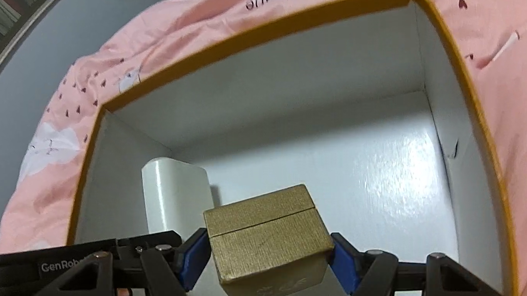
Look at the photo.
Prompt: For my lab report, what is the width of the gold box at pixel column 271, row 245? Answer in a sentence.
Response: To fit around the gold box at pixel column 271, row 245, the fingers should spread 0.050 metres.

